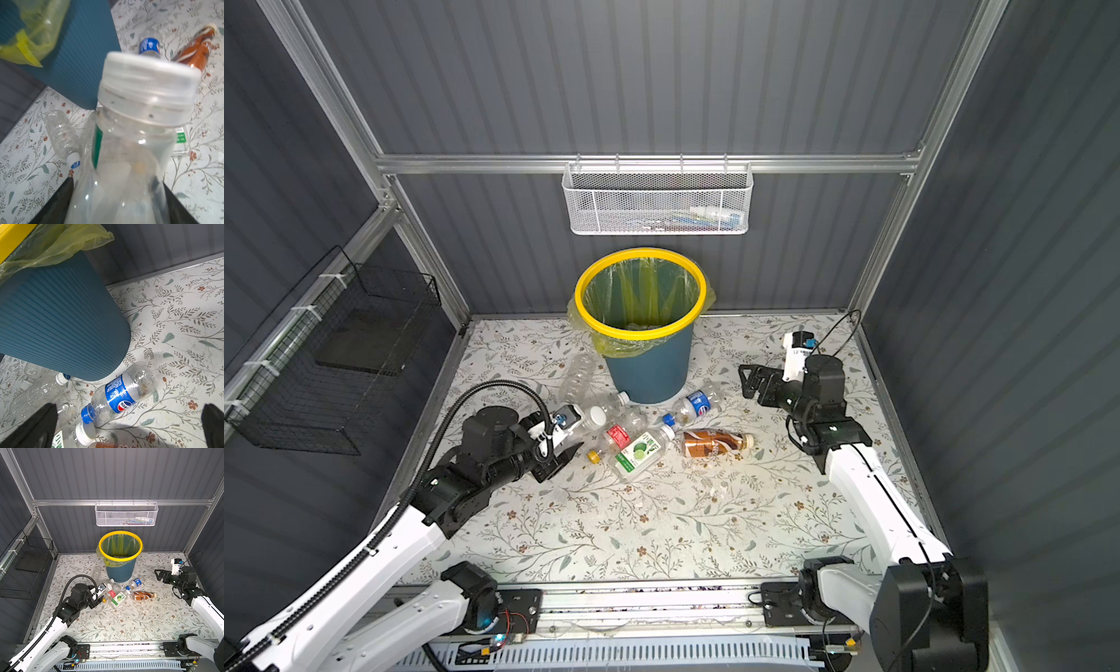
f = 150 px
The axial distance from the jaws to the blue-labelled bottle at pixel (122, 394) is 13.0 cm.
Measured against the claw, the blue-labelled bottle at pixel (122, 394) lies left.
